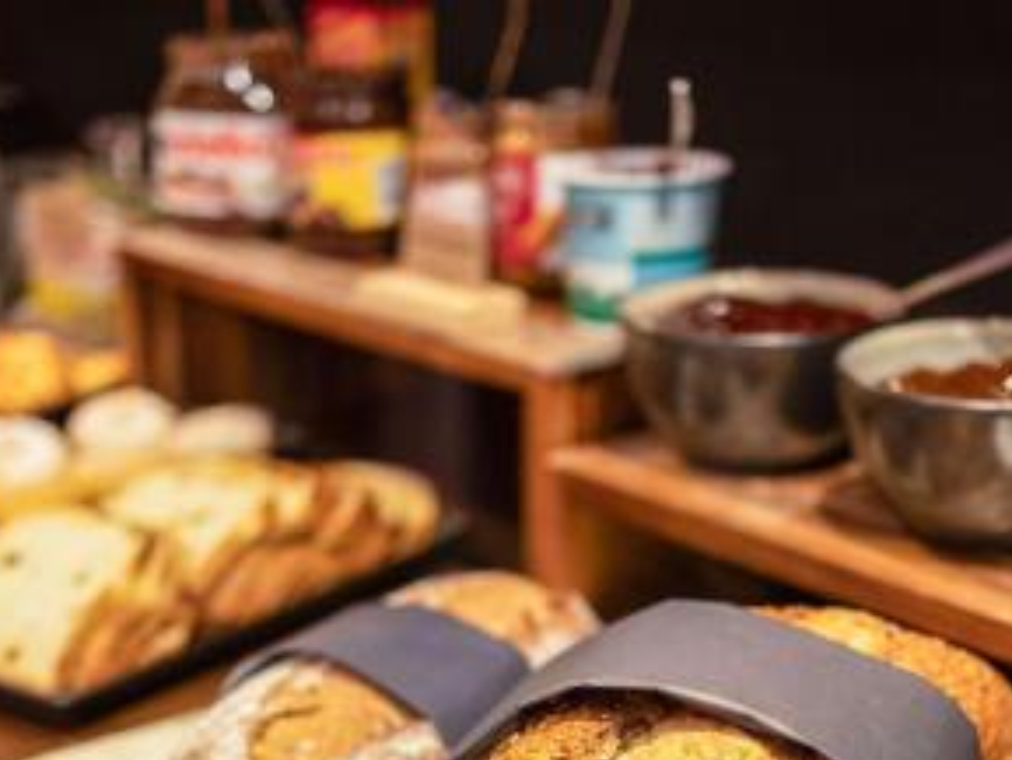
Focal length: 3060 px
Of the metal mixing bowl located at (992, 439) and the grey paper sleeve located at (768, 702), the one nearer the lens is the grey paper sleeve.
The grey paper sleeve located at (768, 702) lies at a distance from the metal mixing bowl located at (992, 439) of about 0.2 metres.
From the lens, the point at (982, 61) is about 1.4 metres away.
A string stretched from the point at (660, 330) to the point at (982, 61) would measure 0.2 metres.
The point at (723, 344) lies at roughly 1.3 metres from the camera.
